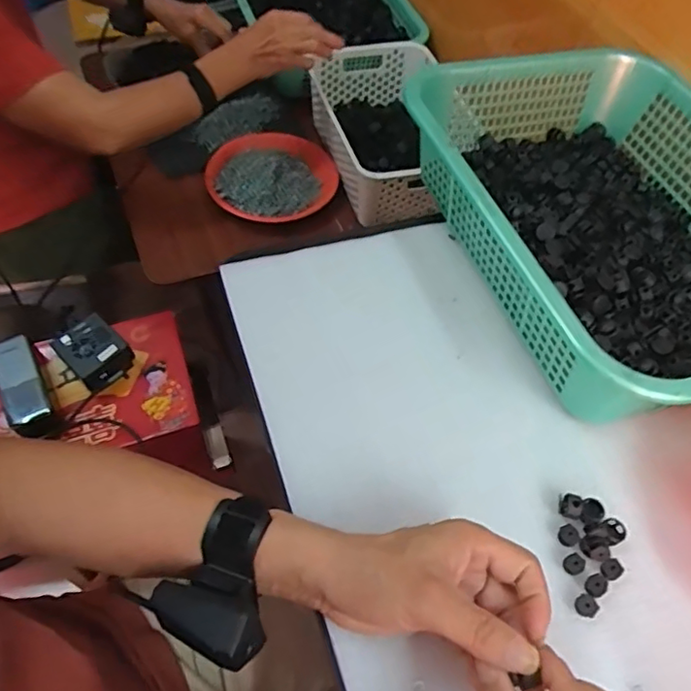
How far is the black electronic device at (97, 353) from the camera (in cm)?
79.5
